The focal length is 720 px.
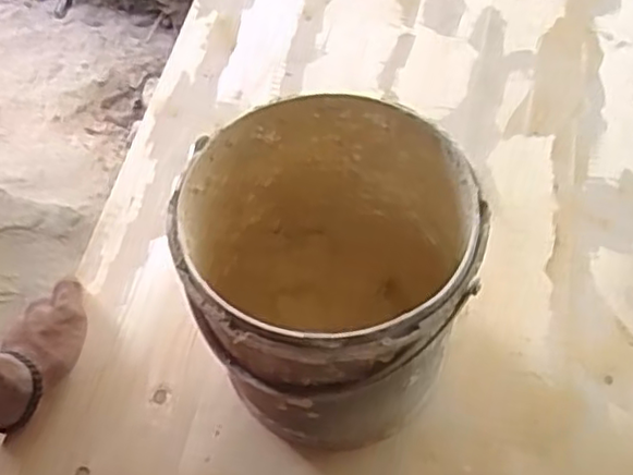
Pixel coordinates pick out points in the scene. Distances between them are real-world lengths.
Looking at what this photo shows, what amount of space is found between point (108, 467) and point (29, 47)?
1.84 m

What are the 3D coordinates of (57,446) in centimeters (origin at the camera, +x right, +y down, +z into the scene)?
(-19.5, 15.8, 54.2)

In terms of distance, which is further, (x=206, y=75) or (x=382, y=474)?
(x=206, y=75)

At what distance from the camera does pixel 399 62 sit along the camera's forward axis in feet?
2.46

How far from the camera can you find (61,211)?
65.27 inches

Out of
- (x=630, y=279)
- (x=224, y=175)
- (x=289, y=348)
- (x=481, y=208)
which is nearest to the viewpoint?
(x=289, y=348)

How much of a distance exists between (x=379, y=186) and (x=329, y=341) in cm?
18.9

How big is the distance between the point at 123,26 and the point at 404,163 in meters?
1.86

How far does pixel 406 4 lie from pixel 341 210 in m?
0.33

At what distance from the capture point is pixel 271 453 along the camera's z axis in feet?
1.73

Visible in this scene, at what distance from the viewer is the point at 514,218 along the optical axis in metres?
0.63

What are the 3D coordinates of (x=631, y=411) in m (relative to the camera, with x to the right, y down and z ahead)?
(0.237, 0.131, 0.532)

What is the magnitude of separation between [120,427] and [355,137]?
0.28 metres

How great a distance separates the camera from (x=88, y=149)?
1.83 m

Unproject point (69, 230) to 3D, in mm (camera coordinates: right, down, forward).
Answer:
(-558, -15, 1639)

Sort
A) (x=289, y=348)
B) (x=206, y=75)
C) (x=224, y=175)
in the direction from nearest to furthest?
(x=289, y=348) → (x=224, y=175) → (x=206, y=75)

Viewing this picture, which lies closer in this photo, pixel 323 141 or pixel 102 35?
pixel 323 141

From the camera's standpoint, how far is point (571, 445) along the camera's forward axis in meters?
0.52

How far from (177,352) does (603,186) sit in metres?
0.41

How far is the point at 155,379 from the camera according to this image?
22.08 inches

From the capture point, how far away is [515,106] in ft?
2.30

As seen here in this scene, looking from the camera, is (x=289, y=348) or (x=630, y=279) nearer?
(x=289, y=348)

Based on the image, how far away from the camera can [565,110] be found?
27.42 inches
